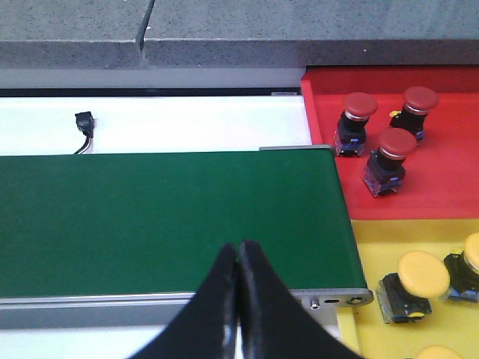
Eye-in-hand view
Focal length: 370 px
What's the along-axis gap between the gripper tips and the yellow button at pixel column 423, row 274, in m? The yellow button at pixel column 423, row 274 is 0.142 m ahead.
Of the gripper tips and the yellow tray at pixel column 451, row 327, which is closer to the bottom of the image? The yellow tray at pixel column 451, row 327 is nearer the bottom of the image than the gripper tips.
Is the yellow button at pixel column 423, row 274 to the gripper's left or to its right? The yellow button at pixel column 423, row 274? right.
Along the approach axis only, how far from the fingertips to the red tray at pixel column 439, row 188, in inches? The red tray at pixel column 439, row 188 is 11.7 in ahead.
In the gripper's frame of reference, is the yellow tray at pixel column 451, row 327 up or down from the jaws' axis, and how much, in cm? Shift 17.6 cm down.
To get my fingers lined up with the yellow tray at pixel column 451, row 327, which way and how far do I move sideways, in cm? 18.7 cm right, more or less.
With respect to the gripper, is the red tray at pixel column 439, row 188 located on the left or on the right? Pretty sure it's right.
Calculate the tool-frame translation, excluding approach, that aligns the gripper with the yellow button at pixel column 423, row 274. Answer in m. Shift 0.138 m right and 0.104 m down.
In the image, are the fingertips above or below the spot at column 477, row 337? The fingertips appear above the spot at column 477, row 337 in the image.
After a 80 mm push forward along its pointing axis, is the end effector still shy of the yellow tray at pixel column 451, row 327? yes
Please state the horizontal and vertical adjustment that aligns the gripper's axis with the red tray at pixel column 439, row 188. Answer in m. You'd move 0.228 m right and 0.099 m down.
